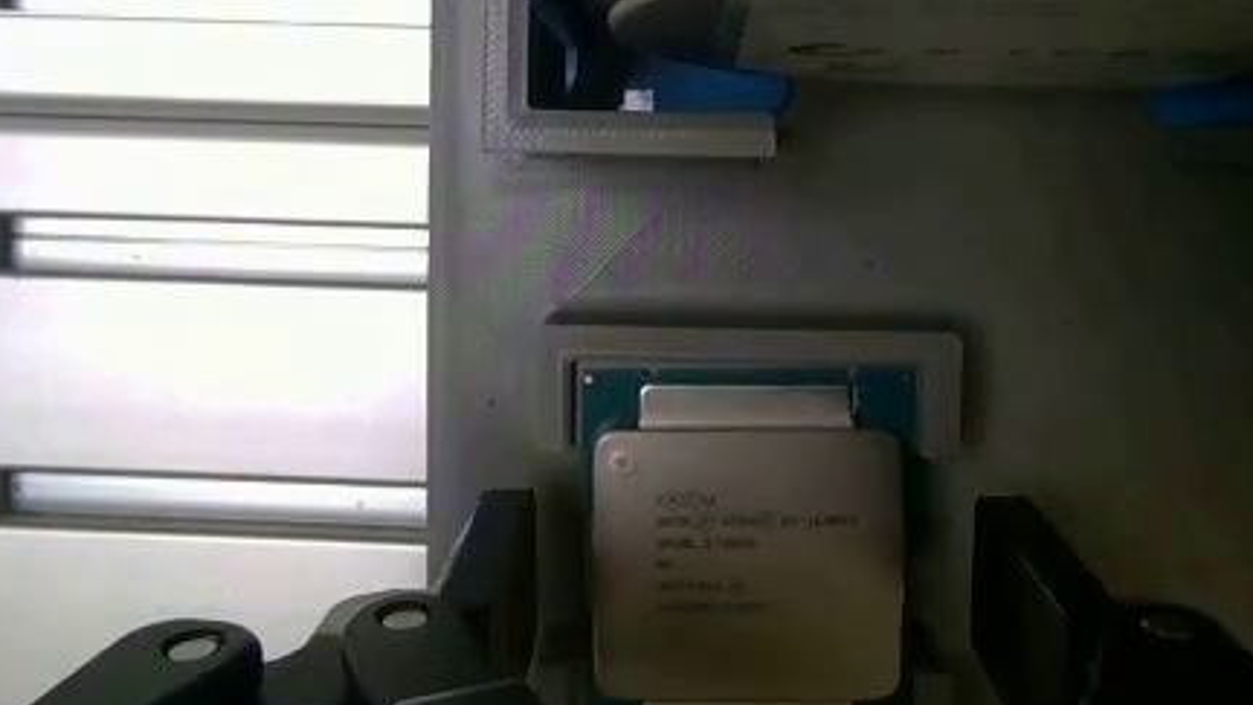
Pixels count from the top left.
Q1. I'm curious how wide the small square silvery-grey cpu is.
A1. Approximately 42 mm

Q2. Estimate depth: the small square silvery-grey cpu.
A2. Approximately 153 mm

